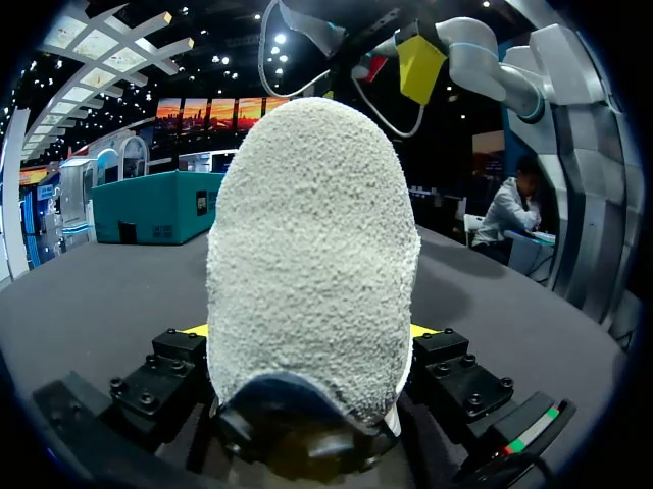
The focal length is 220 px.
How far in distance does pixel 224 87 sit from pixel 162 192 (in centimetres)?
591.1

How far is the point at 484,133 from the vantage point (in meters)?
2.94

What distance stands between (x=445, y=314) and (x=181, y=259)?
1.177 feet

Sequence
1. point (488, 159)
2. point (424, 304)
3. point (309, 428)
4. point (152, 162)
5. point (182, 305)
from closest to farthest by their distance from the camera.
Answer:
point (309, 428) → point (182, 305) → point (424, 304) → point (488, 159) → point (152, 162)

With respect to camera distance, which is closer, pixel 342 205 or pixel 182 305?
pixel 342 205

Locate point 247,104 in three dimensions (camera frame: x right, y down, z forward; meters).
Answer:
(-1.868, -3.629, 4.540)

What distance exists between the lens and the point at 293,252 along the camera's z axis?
0.05m

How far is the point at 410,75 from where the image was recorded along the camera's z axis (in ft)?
0.27

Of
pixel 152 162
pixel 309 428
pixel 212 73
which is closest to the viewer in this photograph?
pixel 309 428

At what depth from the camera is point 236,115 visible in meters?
4.56

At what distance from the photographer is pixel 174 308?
166mm

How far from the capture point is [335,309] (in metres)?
0.05

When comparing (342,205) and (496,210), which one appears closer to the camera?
(342,205)

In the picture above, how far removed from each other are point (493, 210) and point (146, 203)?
169.2 cm

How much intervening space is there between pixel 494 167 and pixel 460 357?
4526mm

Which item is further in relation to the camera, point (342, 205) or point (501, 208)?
point (501, 208)

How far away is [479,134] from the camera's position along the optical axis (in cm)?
307.1

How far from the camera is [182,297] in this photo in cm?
18.6

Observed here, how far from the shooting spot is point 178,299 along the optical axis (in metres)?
0.18

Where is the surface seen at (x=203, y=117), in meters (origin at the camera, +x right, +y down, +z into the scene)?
(-2.987, -3.262, 4.288)

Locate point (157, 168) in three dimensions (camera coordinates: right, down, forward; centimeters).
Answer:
(-430.4, -200.8, 430.5)

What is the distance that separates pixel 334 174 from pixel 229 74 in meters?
6.31

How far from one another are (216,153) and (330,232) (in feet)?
19.38
